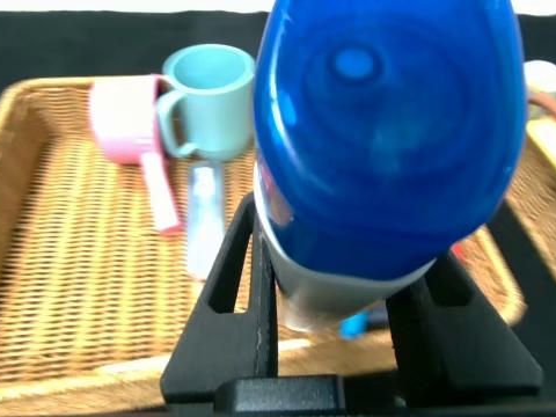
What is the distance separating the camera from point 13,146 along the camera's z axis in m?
0.347

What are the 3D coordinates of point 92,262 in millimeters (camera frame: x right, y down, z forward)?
(-160, 46, 327)

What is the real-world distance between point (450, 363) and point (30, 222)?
379 mm

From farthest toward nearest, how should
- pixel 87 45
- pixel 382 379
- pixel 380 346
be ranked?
pixel 87 45 → pixel 382 379 → pixel 380 346

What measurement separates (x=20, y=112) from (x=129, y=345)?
9.79 inches

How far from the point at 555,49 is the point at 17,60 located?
82.6 centimetres

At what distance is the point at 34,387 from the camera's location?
213 millimetres

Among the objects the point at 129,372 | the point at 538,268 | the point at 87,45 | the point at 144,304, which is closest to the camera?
the point at 129,372

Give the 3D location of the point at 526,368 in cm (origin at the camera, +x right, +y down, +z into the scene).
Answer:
(4.6, 2.9, 6.6)

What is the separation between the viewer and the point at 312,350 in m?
0.239

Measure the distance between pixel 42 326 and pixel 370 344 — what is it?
245 millimetres

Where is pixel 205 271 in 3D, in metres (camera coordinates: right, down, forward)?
(-0.060, 0.053, 0.316)

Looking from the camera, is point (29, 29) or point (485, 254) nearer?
point (485, 254)

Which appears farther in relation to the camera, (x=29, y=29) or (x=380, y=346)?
(x=29, y=29)

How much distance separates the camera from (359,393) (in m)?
0.280

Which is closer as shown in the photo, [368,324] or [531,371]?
[531,371]

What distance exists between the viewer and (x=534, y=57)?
23.19 inches

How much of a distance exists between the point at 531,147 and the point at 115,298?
1.386 feet

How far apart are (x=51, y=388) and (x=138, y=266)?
12.5 cm

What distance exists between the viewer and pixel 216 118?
0.356 metres

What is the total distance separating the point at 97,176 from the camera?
0.384 meters

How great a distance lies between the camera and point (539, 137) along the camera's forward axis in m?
0.390

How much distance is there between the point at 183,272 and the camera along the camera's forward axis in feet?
1.076
